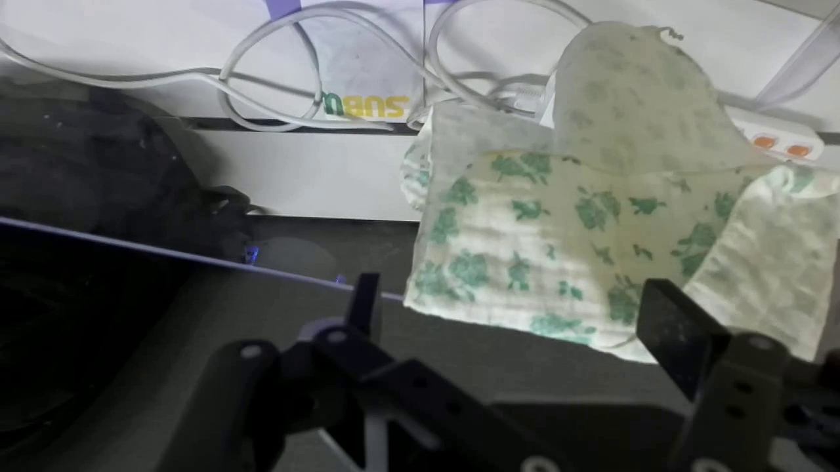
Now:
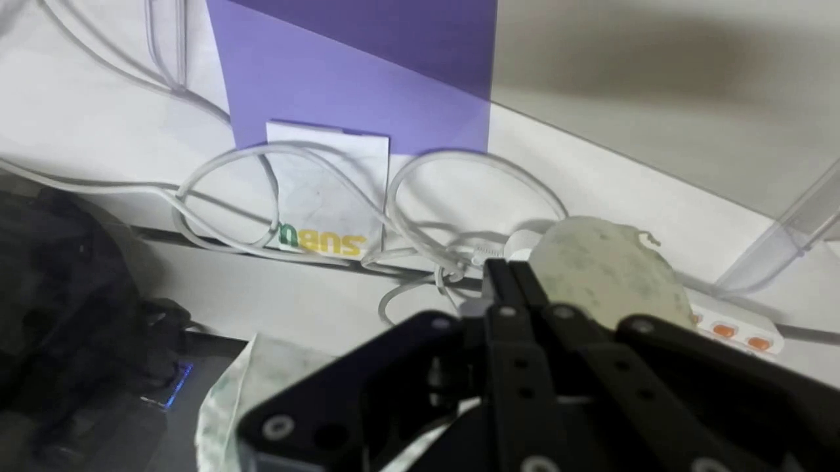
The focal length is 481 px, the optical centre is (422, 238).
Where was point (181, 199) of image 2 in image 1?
[225, 82]
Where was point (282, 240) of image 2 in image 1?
[328, 110]
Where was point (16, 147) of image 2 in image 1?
[56, 50]
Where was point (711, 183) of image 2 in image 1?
out of view
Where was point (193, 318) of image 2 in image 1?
[252, 202]
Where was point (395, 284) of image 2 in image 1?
hidden
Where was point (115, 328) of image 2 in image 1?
[186, 217]
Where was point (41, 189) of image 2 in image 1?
[88, 90]
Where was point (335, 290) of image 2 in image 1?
[382, 156]
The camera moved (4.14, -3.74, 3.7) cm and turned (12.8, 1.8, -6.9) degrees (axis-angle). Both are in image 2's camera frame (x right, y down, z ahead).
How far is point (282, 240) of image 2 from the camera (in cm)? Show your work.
In image 1: (328, 110)
Lens distortion: small
Without the rotation = (328, 110) rotated by (-12.8, -1.8, 6.9) degrees = (325, 209)
Disparity in x = 325 - 282 = 43 px
Pixels from centre = 325 - 422 = -97 px
Depth = (focal length × move right - pixels from centre × move ahead) / disparity = (481 × 4.14 - (-97) × 3.7) / 43 = (1991.34 - (-358.9)) / 43 = 2350.24 / 43 = 54.7 cm
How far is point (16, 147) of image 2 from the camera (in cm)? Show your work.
In image 1: (56, 50)
Lens distortion: small
Without the rotation = (56, 50) rotated by (-12.8, -1.8, 6.9) degrees = (76, 122)
Disparity in x = 76 - 16 = 60 px
Pixels from centre = 76 - 422 = -346 px
Depth = (focal length × move right - pixels from centre × move ahead) / disparity = (481 × 4.14 - (-346) × 3.7) / 60 = (1991.34 - (-1280.2)) / 60 = 3271.54 / 60 = 54.5 cm
